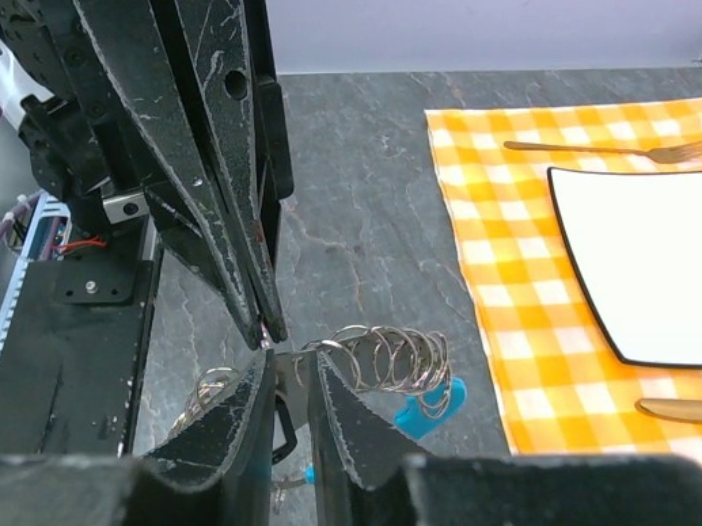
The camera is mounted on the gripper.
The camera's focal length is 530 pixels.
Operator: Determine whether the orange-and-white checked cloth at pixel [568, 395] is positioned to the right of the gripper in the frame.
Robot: Yes.
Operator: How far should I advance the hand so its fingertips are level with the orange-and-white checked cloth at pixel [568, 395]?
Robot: Around 125 mm.
